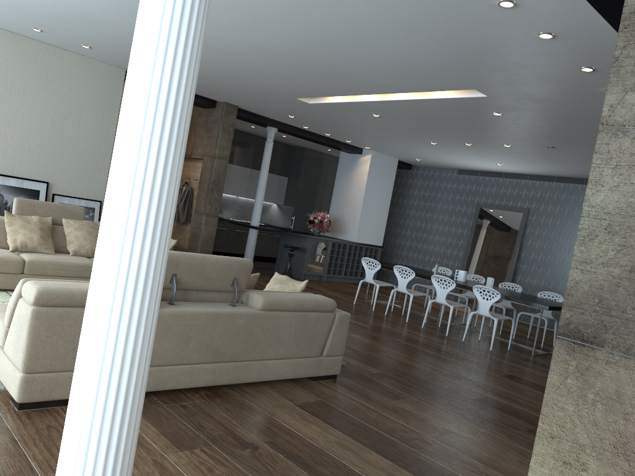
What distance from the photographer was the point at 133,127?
129 cm

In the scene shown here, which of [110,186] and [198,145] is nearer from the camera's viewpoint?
[110,186]

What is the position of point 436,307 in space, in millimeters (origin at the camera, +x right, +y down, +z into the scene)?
(2385, 1381, 10988)

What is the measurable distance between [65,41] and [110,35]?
3.84ft

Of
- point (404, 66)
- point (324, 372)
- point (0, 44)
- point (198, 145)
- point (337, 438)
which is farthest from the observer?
point (198, 145)

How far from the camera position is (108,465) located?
1333 millimetres

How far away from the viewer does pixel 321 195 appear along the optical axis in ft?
47.2

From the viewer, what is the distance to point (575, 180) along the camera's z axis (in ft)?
35.4

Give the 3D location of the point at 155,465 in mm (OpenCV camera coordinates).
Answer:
(-801, 1125, 2716)

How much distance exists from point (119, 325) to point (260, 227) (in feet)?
31.4

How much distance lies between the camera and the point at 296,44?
5.48 metres

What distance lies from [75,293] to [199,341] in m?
0.92

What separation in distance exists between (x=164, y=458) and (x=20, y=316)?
1.17 m

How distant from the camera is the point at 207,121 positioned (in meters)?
9.83

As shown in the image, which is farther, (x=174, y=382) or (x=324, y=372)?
(x=324, y=372)

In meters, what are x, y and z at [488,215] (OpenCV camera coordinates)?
(3.70, -0.49, 11.87)

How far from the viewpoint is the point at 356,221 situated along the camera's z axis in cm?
1222

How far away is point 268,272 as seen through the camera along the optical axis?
1158 centimetres

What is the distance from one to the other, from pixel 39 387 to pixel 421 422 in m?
2.58

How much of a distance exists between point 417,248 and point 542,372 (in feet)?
22.1

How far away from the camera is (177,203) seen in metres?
10.2

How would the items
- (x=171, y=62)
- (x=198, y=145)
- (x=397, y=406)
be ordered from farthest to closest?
(x=198, y=145) > (x=397, y=406) > (x=171, y=62)
